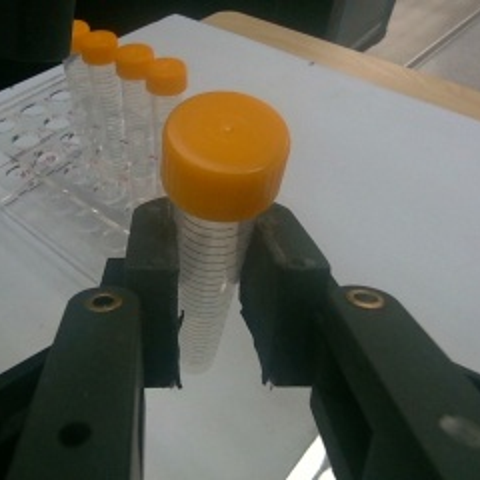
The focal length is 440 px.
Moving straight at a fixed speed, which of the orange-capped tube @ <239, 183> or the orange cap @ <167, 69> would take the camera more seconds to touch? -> The orange cap
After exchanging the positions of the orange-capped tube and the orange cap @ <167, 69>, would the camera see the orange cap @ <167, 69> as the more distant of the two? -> No
